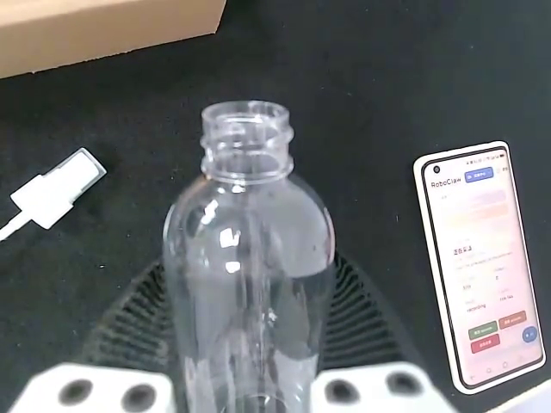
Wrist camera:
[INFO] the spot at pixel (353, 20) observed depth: 0.257 m
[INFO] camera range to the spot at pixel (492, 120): 0.279 m
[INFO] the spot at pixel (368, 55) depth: 0.258 m
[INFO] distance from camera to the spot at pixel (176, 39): 0.225 m
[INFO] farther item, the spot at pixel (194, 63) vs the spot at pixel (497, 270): The spot at pixel (497, 270)
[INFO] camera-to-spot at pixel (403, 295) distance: 0.254 m
